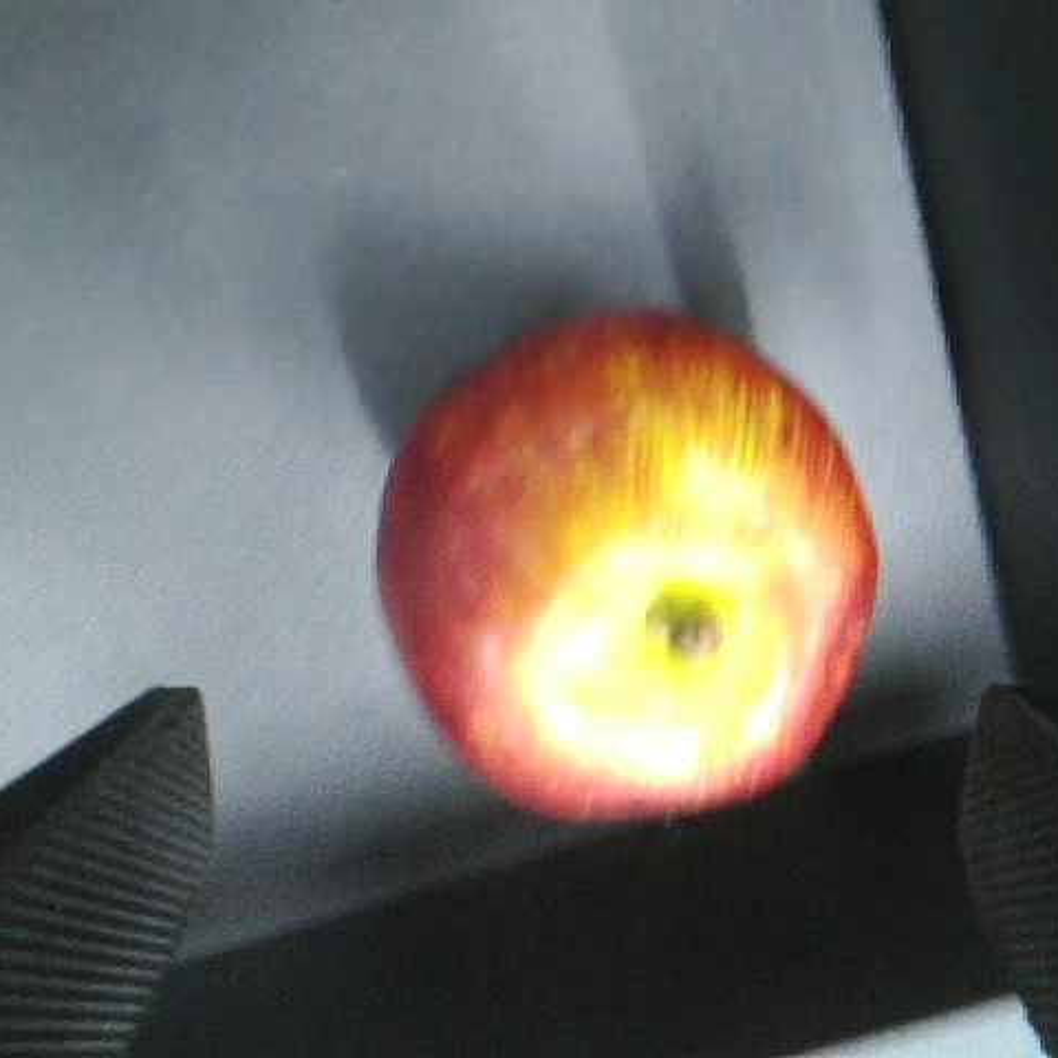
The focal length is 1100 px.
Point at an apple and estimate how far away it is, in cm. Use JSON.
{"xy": [629, 549], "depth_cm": 13.8}
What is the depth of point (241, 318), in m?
0.203
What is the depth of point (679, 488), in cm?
13.8
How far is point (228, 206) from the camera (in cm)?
19.7
